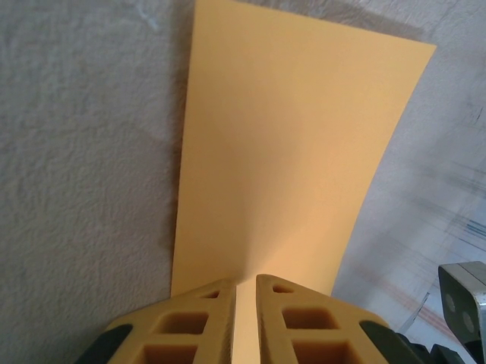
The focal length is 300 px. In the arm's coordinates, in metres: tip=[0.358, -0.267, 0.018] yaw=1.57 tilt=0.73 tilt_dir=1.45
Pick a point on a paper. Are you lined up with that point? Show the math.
Paper: pixel (298, 98)
Where the gripper would land if lowered vertically: (238, 284)
Offset right in the picture ≈ 0.018 m
Offset up in the picture ≈ 0.057 m
Picture right, in the arm's axes = (cos(yaw), sin(yaw)) = (cos(1.57), sin(1.57)) = (0.001, 1.000)
Picture up, in the arm's axes = (-sin(yaw), cos(yaw)) = (-1.000, 0.001)
Move = offset right × picture right + offset up × picture up = 0.018 × (0.001, 1.000) + 0.057 × (-1.000, 0.001) = (-0.057, 0.018) m
Goal = tip + move = (0.358, -0.267) + (-0.057, 0.018) = (0.301, -0.249) m
Length of the move = √((-0.057)² + 0.018²) = 0.060 m
Lined up (within 0.02 m)? 0.060 ≥ 0.02, so no
